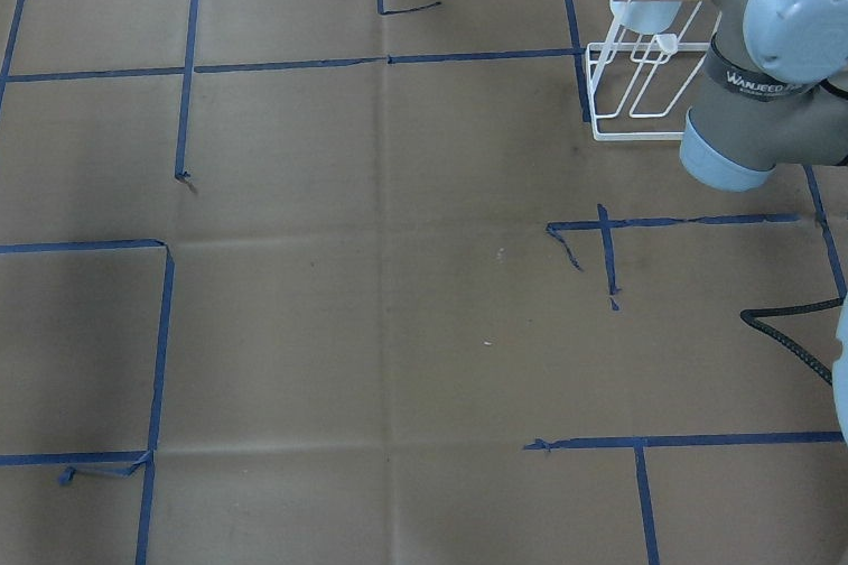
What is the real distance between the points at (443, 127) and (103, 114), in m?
0.423
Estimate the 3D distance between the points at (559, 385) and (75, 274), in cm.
54.6
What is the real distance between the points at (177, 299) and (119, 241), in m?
0.106
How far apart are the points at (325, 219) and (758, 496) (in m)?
0.523
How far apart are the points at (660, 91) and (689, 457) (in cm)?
43.2
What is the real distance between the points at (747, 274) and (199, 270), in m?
0.598
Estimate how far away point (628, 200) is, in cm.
88.7
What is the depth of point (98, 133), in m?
0.963
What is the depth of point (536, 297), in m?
0.846
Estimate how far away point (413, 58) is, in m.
0.984
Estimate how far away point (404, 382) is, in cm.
81.1
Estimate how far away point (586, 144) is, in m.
0.914
